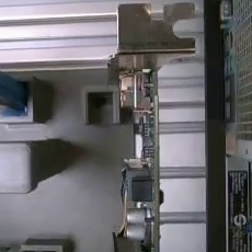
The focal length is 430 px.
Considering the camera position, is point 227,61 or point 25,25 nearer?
point 227,61

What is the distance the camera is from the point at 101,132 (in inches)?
14.93

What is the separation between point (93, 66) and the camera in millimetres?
386

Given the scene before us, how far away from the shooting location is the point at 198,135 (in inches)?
15.05

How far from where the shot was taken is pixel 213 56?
36.3 cm

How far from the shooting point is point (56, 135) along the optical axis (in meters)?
0.38

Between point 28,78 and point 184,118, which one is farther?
point 184,118

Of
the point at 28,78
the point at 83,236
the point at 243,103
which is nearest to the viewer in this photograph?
the point at 243,103

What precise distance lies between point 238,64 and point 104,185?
6.00 inches

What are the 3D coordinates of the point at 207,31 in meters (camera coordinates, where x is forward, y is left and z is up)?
(0.364, -0.068, 0.079)

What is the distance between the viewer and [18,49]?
0.39 meters

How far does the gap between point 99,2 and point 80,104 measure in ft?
0.31

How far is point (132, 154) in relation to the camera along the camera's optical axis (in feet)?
1.24

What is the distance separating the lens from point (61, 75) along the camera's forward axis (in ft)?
1.26

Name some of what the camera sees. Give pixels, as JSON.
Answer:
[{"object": "card", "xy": [141, 153]}]

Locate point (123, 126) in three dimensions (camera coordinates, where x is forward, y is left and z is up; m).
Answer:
(0.378, 0.003, 0.000)

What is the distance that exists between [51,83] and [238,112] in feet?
0.54

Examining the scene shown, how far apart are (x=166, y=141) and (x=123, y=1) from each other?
0.13 metres
